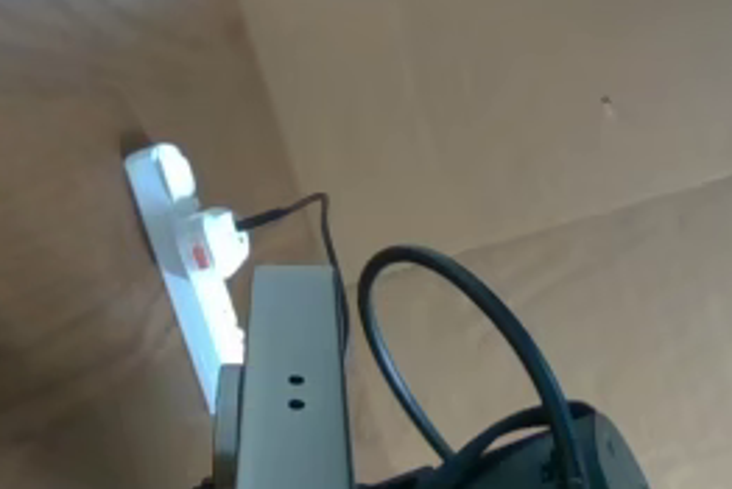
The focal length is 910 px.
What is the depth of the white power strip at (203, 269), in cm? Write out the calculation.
Real size ≈ 6.2 cm
Opposite edges: (167, 283), (246, 255)
Apparent size = √((246 − 167)² + (283 − 255)²) = 84 px
Depth = focal length × real size / apparent size = 910 × 6.2 / 84 = 67.2 cm
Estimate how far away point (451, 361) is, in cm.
106.5
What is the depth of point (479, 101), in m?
1.017
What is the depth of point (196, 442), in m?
0.653
